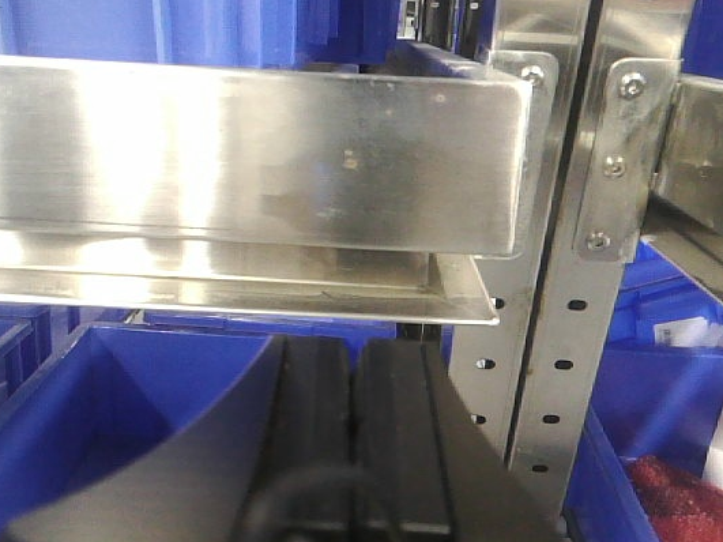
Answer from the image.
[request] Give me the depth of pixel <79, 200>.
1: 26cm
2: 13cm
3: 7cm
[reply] 1: 26cm
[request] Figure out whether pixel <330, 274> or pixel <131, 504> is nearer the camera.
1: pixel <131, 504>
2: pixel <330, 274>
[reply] 1: pixel <131, 504>
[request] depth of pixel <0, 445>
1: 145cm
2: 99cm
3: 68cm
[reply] 3: 68cm
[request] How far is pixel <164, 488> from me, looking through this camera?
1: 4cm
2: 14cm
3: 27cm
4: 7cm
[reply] 4: 7cm
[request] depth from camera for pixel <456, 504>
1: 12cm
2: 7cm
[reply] 2: 7cm
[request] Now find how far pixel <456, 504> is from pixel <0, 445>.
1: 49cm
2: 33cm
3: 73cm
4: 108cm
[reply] 3: 73cm
